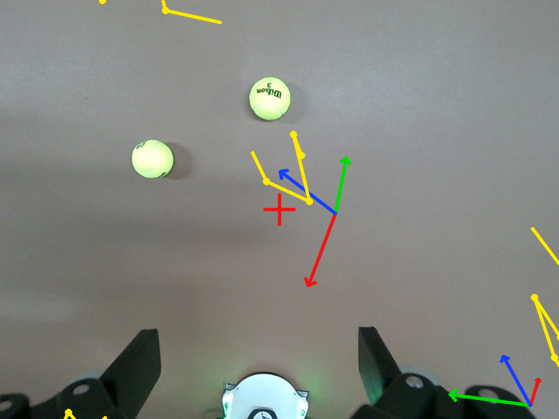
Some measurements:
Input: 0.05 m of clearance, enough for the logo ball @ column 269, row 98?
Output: No
